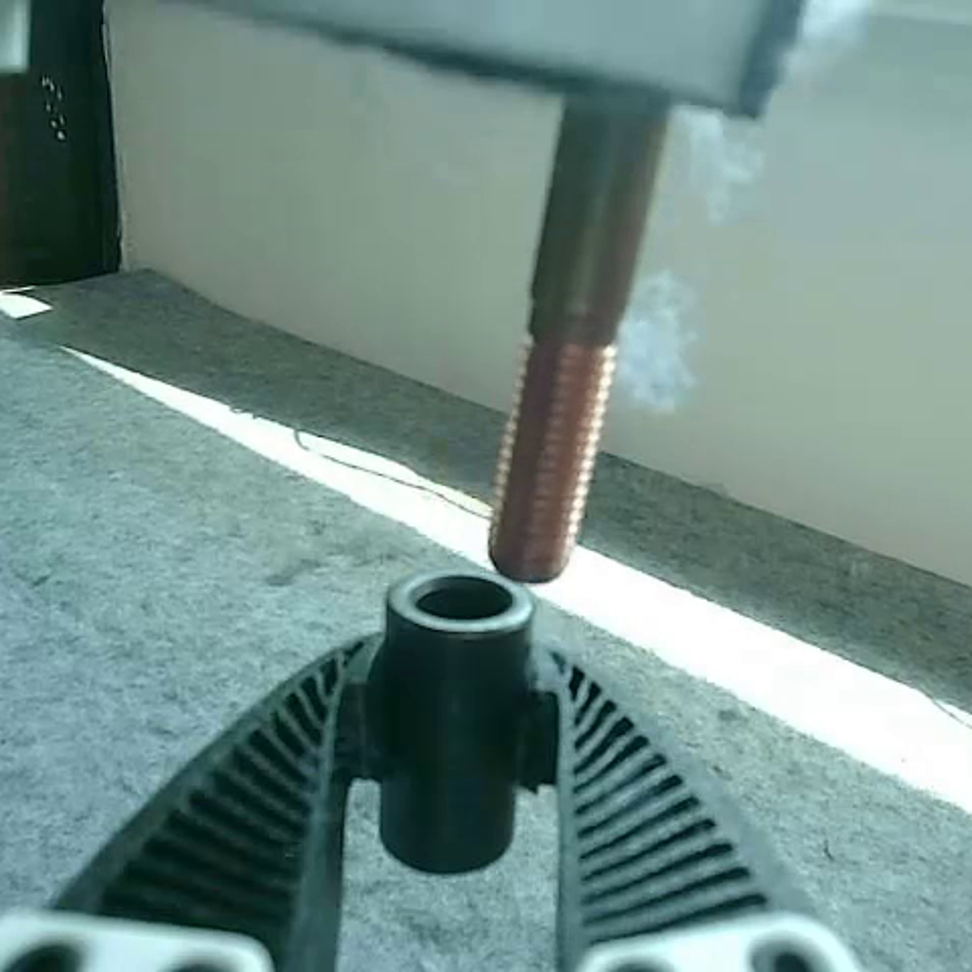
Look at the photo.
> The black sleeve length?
39 mm.
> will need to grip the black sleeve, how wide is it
21 mm.
